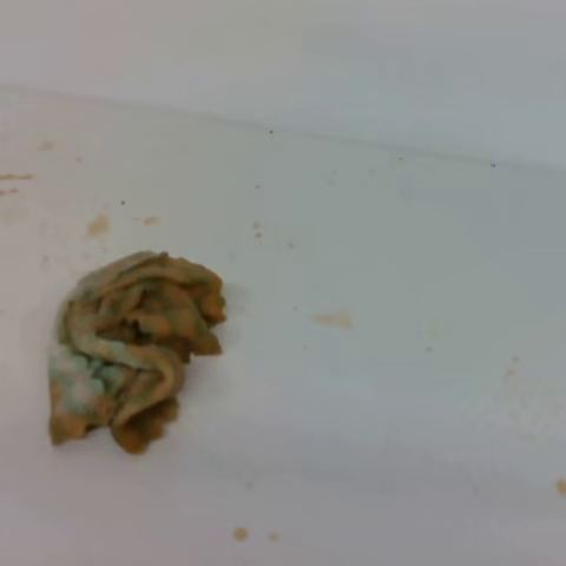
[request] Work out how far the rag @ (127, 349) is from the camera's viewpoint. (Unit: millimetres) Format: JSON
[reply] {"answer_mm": 325}
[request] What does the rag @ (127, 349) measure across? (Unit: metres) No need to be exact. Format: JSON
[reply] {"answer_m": 0.07}
